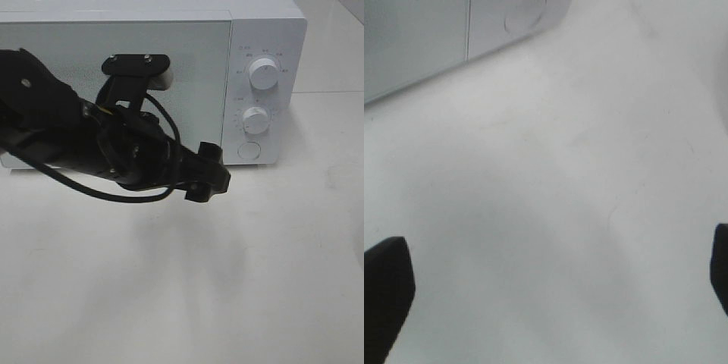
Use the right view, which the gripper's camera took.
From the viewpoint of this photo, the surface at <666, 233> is 30.0cm away.
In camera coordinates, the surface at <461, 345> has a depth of 24.1cm.
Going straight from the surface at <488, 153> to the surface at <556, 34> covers 13.5cm.
